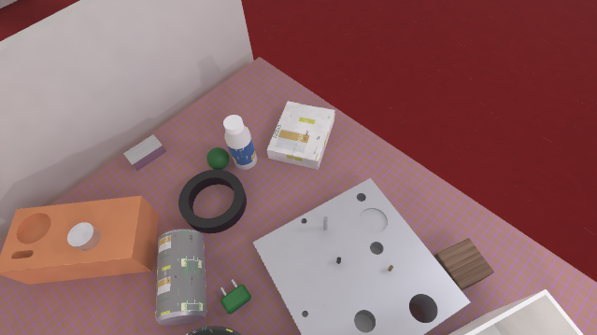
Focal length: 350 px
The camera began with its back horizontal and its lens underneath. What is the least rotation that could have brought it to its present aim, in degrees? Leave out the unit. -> 32
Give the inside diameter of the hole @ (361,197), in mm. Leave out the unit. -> 14
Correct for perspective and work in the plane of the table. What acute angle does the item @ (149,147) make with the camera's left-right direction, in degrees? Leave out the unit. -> 41
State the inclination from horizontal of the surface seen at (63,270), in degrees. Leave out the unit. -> 89
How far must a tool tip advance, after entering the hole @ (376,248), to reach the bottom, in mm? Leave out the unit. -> 22
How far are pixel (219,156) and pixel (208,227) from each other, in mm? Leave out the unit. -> 126
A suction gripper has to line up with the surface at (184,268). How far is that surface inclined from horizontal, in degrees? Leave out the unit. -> 26
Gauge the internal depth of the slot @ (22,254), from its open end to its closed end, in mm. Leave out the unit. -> 12
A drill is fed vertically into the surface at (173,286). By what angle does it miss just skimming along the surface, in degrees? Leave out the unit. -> 90
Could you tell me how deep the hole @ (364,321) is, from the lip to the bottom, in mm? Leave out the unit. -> 32
